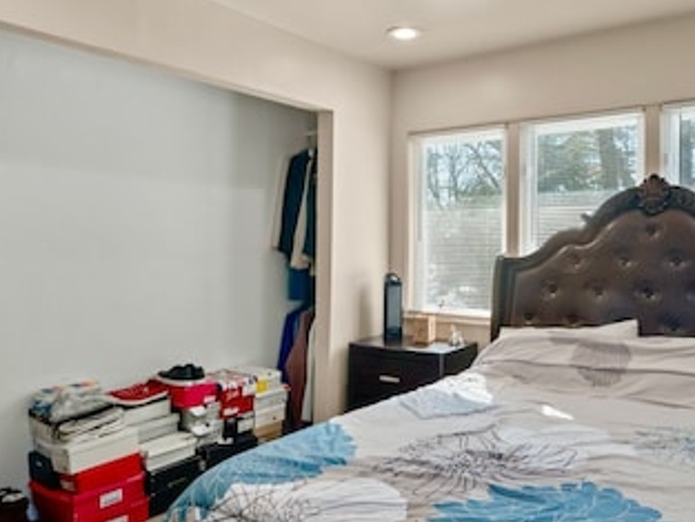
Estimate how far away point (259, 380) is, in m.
3.795
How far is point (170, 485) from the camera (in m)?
3.129
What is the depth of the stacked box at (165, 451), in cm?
315.4
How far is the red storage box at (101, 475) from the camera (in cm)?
281.0
